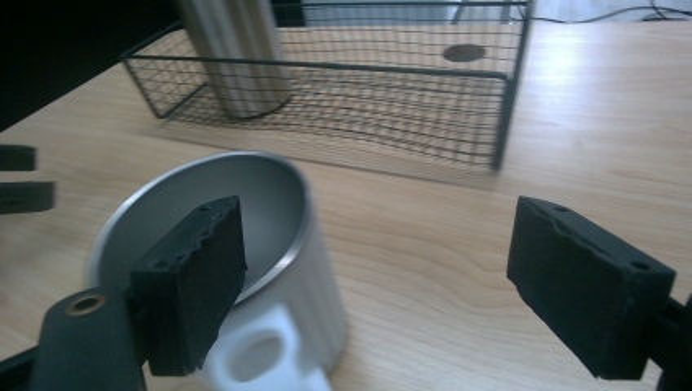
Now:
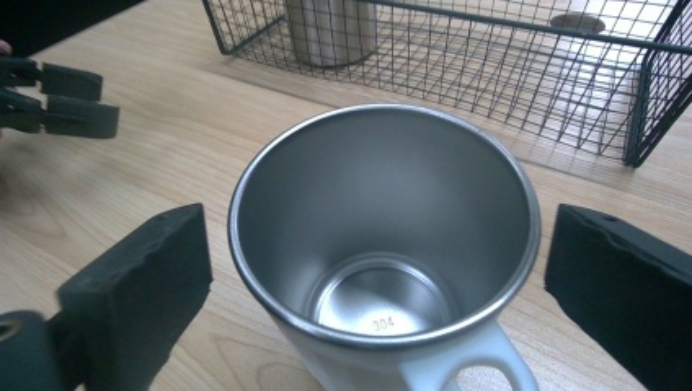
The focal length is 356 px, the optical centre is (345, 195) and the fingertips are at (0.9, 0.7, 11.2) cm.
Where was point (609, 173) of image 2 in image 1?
[479, 177]
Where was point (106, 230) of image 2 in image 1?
[46, 291]
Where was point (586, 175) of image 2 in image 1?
[461, 181]
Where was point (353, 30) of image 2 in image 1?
[267, 87]
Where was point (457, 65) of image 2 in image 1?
[358, 105]
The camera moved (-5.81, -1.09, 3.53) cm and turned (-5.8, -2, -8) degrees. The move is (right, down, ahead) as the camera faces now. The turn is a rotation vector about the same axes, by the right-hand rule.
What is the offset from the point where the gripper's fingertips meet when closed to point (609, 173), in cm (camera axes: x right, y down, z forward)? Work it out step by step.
Same point in image 1: (479, 177)
Lens distortion: small
Corrected for the turn = (479, 177) rotated by (5.8, 2, 8) degrees = (498, 160)
Parallax in x = 498 - 609 = -111 px
Pixels from centre = 498 - 345 = 153 px
Depth = (focal length * move right - pixels from centre * move ahead) / parallax = (356 * (-5.81) - 153 * 3.53) / (-111) = (-2068.36 - 540.09) / (-111) = -2608.45 / (-111) = 23.5 cm
Right of the camera ~ 17.6 cm
Down from the camera ~ -1.4 cm
Offset = (right, down, depth) - fingertips = (17.6, -1.4, 23.5) - (0.9, 0.7, 11.2) = (16.7, -2.1, 12.3) cm
Would the fingertips close on that exact spot? no
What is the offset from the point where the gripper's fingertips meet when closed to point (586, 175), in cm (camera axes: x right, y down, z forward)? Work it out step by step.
Same point in image 1: (461, 181)
Lens distortion: small
Corrected for the turn = (461, 181) rotated by (5.8, 2, 8) degrees = (479, 162)
Parallax in x = 479 - 586 = -107 px
Pixels from centre = 479 - 345 = 134 px
Depth = (focal length * move right - pixels from centre * move ahead) / parallax = (356 * (-5.81) - 134 * 3.53) / (-107) = (-2068.36 - 473.02) / (-107) = -2541.38 / (-107) = 23.8 cm
Right of the camera ~ 16.3 cm
Down from the camera ~ -1.3 cm
Offset = (right, down, depth) - fingertips = (16.3, -1.3, 23.8) - (0.9, 0.7, 11.2) = (15.4, -2.0, 12.6) cm
Would the fingertips close on that exact spot? no
